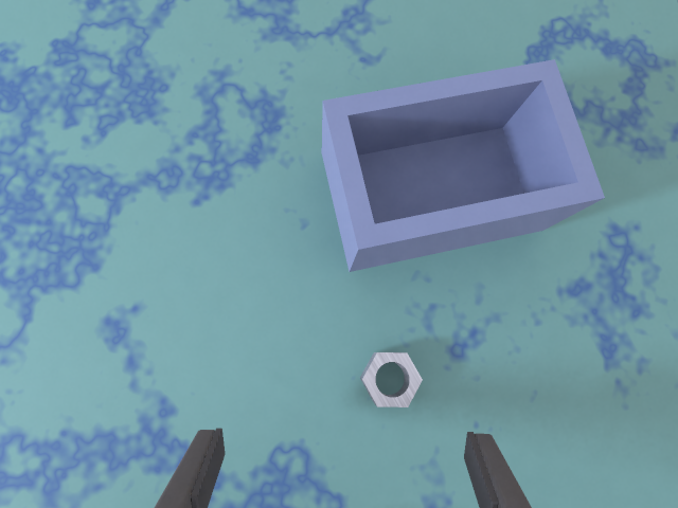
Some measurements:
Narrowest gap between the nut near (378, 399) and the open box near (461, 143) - 0.033 metres
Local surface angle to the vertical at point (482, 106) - 0°
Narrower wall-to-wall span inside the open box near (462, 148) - 0.039 metres
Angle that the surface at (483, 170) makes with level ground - 0°
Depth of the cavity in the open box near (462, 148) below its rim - 0.034 metres
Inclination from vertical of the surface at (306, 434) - 90°
